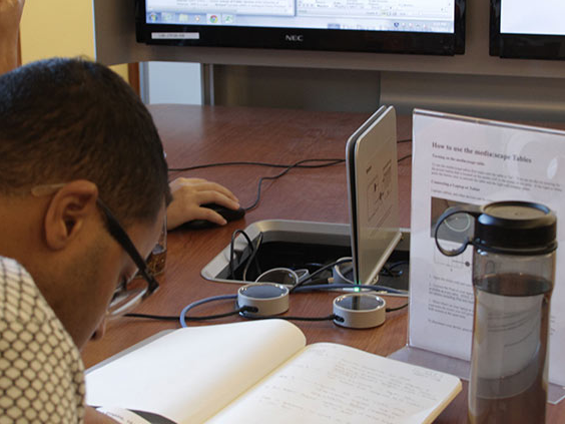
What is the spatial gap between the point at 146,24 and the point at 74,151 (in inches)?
63.2

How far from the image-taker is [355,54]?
220 centimetres

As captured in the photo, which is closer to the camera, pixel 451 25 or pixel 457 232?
pixel 457 232

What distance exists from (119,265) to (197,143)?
133 centimetres

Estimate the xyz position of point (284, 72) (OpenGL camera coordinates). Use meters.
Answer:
(0.00, 0.33, -2.41)

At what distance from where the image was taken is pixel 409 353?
1.11 metres

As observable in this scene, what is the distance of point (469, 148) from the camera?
39.5 inches

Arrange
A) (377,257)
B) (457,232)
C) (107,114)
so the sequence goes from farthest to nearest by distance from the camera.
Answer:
(377,257) > (457,232) > (107,114)

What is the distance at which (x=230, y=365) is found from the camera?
1.03 m

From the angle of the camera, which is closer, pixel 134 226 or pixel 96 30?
pixel 134 226

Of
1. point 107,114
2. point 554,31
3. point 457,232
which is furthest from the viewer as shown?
point 554,31

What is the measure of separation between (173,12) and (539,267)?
1.52 m

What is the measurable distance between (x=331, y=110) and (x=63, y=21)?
205 centimetres

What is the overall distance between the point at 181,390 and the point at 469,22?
136cm

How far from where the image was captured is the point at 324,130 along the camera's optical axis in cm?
216

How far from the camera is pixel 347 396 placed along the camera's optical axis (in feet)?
3.22

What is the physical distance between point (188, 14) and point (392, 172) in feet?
3.18

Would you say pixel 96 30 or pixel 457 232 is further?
pixel 96 30

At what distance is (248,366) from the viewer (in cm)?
104

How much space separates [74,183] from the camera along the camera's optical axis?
692 mm

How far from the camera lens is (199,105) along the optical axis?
8.00 ft

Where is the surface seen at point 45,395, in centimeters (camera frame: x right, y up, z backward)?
(-14, -11, -61)

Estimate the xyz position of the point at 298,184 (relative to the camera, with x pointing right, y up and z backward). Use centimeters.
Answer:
(3, 5, -178)
